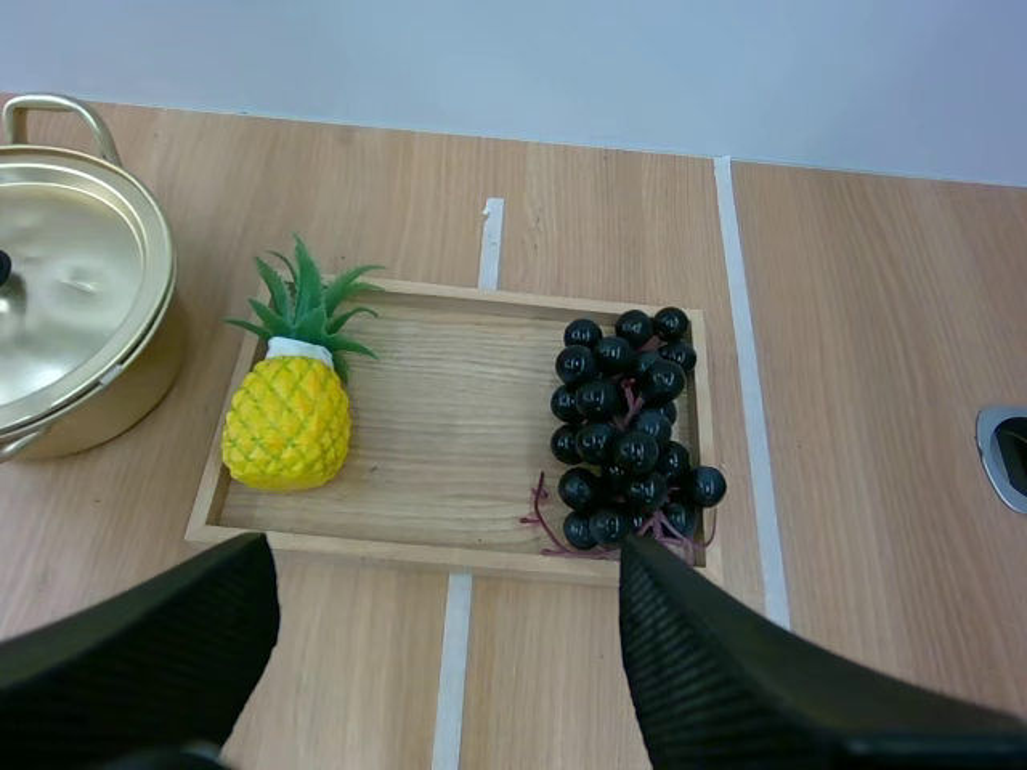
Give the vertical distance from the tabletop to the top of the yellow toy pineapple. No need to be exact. 0.07 m.
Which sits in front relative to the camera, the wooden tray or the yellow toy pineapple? The yellow toy pineapple.
